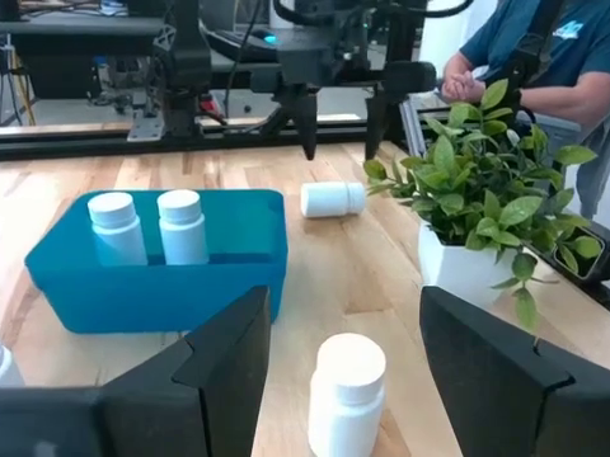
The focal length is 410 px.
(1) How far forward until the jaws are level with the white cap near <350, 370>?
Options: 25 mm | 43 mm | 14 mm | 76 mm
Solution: 76 mm
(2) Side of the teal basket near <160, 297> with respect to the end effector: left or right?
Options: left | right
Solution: left
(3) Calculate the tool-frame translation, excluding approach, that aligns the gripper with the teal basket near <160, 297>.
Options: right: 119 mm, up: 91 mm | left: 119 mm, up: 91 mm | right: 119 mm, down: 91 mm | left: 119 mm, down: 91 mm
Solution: left: 119 mm, down: 91 mm
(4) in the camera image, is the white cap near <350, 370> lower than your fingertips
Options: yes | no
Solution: yes
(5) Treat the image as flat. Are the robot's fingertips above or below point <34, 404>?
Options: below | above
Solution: above
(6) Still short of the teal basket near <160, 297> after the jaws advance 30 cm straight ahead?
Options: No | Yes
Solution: No
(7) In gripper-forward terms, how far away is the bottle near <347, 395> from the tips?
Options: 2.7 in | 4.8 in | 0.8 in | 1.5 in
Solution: 2.7 in
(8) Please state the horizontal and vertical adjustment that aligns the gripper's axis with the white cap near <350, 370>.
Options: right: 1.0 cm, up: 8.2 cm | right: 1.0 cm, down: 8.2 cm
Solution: right: 1.0 cm, down: 8.2 cm
